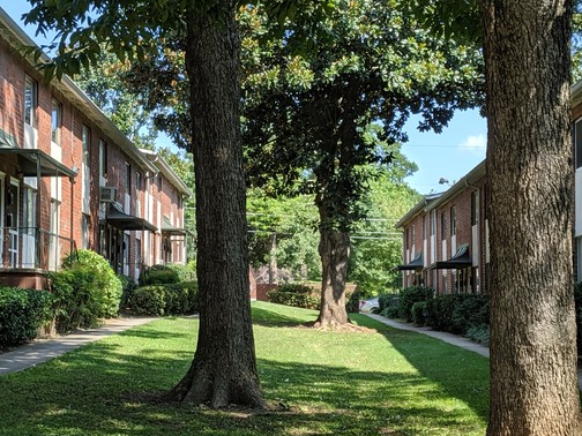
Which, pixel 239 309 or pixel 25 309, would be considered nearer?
pixel 239 309

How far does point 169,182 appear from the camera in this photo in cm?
4816

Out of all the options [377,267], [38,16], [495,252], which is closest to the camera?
[495,252]

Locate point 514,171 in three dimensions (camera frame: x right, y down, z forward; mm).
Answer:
(1468, -306, 6035)

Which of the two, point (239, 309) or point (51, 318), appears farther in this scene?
point (51, 318)

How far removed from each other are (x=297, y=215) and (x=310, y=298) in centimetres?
1472

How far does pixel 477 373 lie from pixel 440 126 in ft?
43.5

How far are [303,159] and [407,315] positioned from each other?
14246 millimetres

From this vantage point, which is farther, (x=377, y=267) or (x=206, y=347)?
(x=377, y=267)

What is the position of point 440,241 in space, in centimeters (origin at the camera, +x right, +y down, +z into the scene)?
(650, 104, 3966)

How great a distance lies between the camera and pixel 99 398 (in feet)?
32.2

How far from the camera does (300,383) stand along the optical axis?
12325 mm

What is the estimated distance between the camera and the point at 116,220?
30854 millimetres

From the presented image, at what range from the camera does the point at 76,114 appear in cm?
2669

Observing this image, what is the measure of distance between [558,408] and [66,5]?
4.81m

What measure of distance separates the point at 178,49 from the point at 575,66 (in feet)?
33.4

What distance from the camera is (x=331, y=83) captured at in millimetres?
23779

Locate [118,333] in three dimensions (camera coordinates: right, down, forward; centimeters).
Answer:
(-375, 252, 1943)

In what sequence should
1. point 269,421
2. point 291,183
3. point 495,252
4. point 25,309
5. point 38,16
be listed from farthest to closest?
point 291,183 > point 25,309 > point 38,16 > point 269,421 > point 495,252

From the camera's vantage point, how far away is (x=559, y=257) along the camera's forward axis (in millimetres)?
5962

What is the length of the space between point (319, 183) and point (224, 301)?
51.2ft

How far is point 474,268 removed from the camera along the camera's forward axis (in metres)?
31.7

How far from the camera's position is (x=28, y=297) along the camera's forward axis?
649 inches
